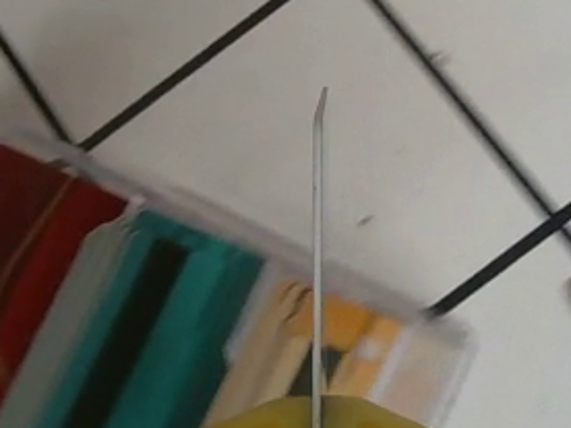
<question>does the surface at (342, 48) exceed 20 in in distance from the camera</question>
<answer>no</answer>
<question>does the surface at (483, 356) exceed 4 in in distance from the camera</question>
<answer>yes</answer>
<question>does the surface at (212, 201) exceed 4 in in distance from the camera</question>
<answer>yes</answer>
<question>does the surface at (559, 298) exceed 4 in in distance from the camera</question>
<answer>yes</answer>
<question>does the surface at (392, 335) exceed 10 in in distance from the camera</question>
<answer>no</answer>
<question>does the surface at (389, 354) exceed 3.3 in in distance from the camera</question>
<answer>yes</answer>
